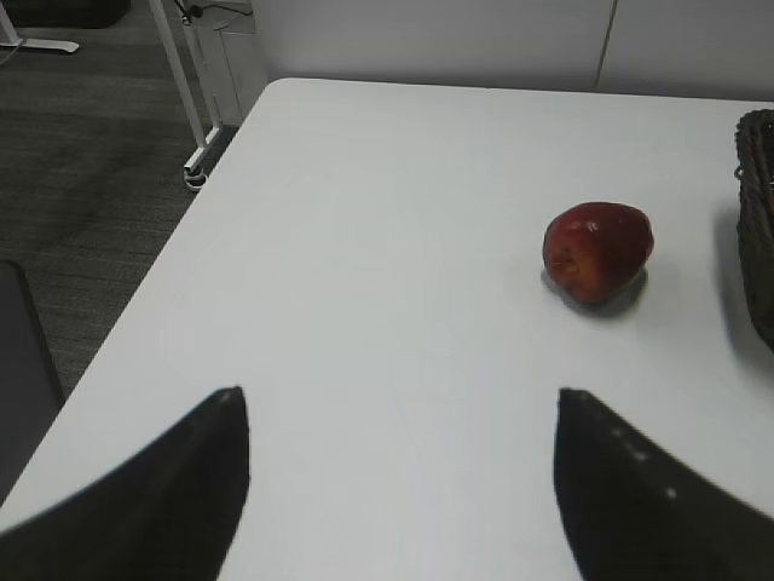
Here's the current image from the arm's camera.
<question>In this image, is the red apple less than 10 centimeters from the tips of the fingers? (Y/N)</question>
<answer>N</answer>
